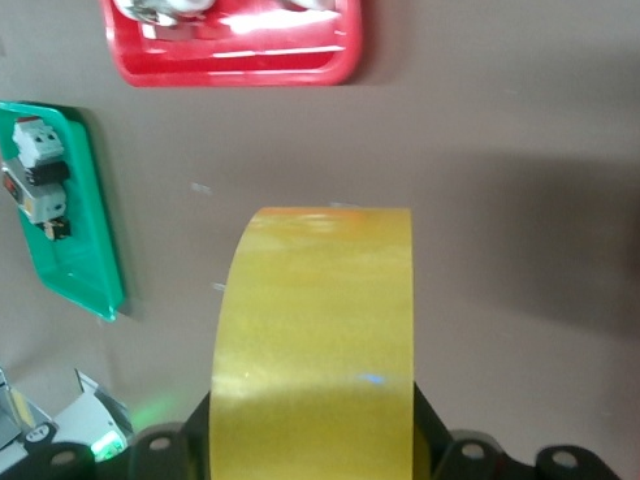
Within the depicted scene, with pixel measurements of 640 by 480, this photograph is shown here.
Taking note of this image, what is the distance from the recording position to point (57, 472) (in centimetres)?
11.0

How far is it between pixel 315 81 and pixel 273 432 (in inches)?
12.28

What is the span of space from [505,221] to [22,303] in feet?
3.844

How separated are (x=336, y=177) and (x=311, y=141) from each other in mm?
41

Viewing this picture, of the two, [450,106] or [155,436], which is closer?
[155,436]

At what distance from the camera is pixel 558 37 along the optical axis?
0.961 feet

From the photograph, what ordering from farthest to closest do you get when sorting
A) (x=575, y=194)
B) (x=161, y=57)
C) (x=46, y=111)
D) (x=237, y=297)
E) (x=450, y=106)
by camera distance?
(x=46, y=111)
(x=161, y=57)
(x=450, y=106)
(x=575, y=194)
(x=237, y=297)

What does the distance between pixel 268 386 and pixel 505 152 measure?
10.56 inches

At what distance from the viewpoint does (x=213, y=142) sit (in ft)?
1.793

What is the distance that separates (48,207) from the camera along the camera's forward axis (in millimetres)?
813

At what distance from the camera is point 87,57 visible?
2.142 feet

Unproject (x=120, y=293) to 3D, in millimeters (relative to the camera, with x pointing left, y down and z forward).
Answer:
(310, 82, 811)

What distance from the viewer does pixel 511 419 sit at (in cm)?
42.0

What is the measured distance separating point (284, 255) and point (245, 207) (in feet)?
1.314

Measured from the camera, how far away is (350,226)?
0.546 ft

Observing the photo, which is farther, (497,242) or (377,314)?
(497,242)

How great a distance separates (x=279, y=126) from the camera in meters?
0.476

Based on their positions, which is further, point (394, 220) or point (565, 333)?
point (565, 333)

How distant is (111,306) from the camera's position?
31.57 inches

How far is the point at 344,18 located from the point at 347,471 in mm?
312

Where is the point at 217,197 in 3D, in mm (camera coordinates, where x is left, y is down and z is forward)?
(115, -49, 577)

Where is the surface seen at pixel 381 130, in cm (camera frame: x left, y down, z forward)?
(-5.0, -8.9, 40.3)

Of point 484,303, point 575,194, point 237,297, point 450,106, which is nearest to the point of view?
point 237,297
